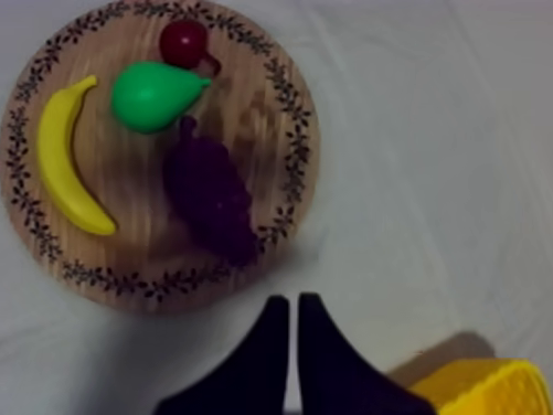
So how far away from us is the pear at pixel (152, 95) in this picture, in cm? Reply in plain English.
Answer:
Looks like 33.2 centimetres.
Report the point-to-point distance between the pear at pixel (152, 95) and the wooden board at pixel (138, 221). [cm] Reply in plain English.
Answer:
Just about 10.9 centimetres.
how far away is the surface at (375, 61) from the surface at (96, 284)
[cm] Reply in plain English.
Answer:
Roughly 35.8 centimetres.
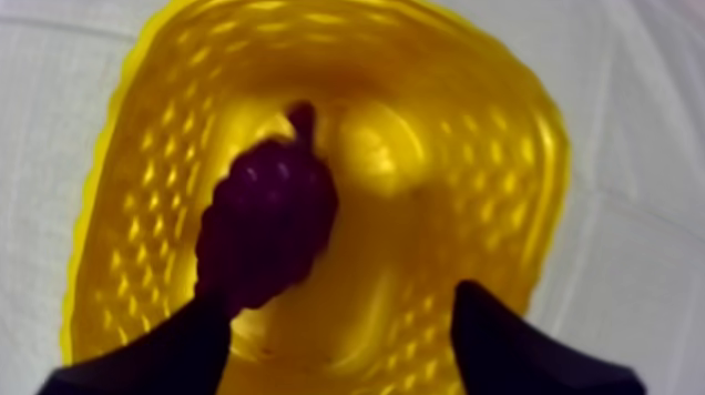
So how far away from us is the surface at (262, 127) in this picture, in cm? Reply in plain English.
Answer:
Looks like 24.1 centimetres.
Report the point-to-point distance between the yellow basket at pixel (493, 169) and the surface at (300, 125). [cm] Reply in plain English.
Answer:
Just about 10.9 centimetres.
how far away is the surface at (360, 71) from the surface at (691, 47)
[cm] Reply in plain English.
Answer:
Roughly 30.5 centimetres.
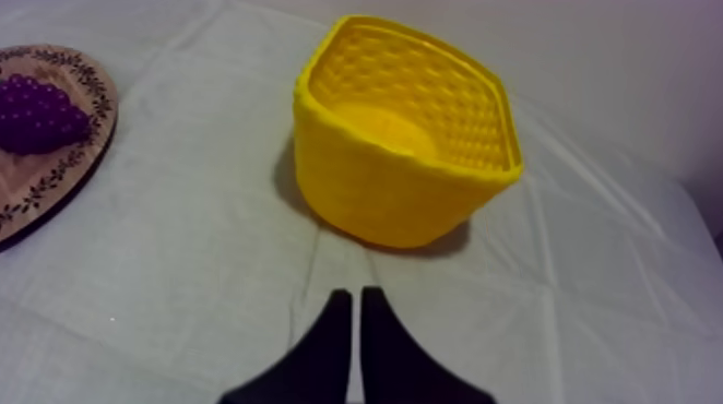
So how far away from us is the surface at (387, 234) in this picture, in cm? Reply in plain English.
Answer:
Looks like 32.9 centimetres.
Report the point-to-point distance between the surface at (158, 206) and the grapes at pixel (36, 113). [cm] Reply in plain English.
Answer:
Just about 13.9 centimetres.
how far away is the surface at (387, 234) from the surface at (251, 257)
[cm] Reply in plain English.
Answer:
Roughly 10.5 centimetres.
